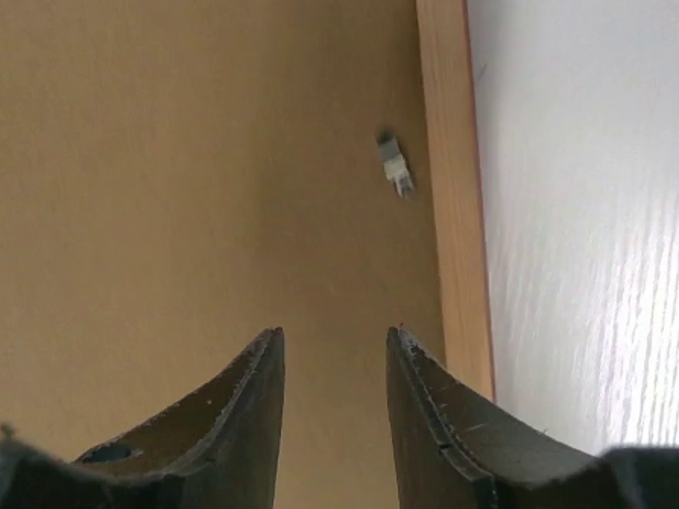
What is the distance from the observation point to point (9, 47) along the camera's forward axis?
265mm

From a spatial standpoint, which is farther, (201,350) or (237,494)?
(201,350)

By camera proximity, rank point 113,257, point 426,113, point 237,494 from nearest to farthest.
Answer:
1. point 237,494
2. point 426,113
3. point 113,257

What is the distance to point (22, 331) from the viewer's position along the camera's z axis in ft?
0.911

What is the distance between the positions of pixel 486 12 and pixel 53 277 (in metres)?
0.216

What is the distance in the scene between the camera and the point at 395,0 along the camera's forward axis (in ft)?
0.653

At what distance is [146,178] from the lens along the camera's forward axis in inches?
9.72

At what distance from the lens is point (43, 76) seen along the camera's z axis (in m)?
0.261

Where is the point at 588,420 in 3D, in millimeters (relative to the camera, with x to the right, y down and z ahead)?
(92, 61, 213)

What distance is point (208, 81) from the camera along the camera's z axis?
23.2cm

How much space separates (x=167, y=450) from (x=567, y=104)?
0.186 m

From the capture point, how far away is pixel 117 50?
246mm

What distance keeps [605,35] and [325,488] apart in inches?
7.69

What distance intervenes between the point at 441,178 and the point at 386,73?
41 millimetres

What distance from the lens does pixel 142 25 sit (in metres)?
0.240

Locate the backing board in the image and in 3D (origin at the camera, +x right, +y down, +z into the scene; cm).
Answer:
(119, 135), at (-9.4, -5.0, 25.0)

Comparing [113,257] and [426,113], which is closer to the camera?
[426,113]

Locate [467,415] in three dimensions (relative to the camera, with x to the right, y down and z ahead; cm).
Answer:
(1.9, 2.4, 8.8)
